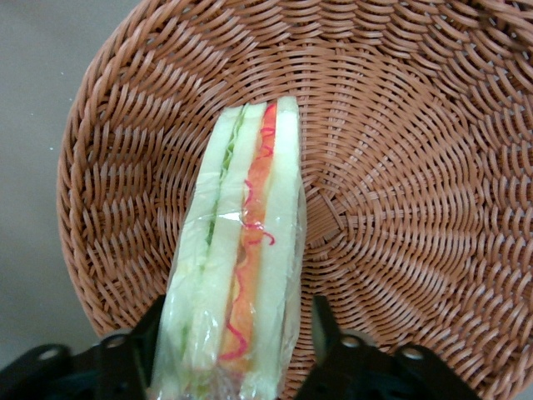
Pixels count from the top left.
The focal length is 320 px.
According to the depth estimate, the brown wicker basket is 195 mm from the camera.
